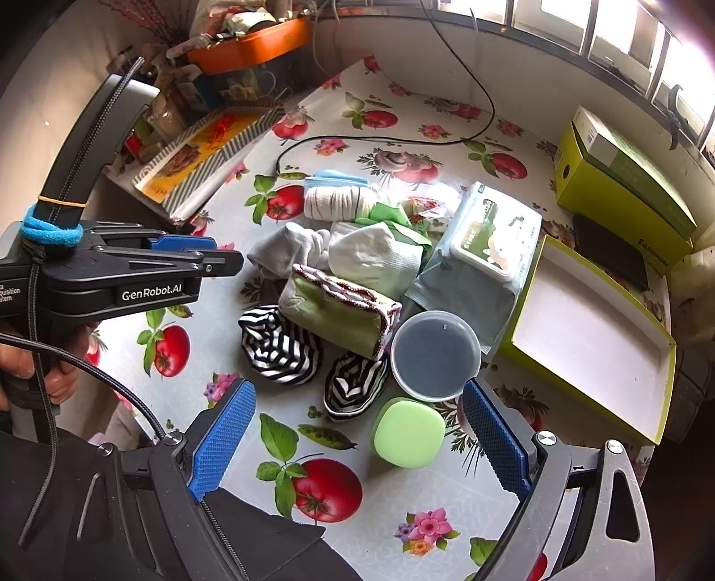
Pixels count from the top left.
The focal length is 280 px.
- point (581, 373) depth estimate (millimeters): 223
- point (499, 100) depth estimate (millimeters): 369
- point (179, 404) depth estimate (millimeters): 259
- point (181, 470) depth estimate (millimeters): 58
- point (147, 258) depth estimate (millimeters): 109
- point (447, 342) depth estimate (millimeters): 202
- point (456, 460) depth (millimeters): 214
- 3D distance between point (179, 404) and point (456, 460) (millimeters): 304
